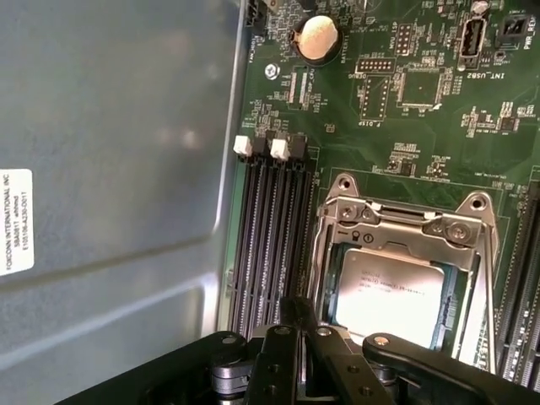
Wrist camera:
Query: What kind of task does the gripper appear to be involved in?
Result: Computer assembly or disassembly
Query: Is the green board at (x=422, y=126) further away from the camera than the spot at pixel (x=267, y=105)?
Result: no
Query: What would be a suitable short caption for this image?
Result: Gripper above a computer motherboard
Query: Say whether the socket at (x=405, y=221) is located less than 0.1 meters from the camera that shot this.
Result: no
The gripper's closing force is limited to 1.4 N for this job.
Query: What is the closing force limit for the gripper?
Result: 1.4 N
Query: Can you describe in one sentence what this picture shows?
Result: A black gripper reaches over a green computer motherboard with a processor in its socket, memory slots and a round coin-cell battery, next to a grey metal panel with a white label.
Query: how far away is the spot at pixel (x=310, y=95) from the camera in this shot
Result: 0.164 meters
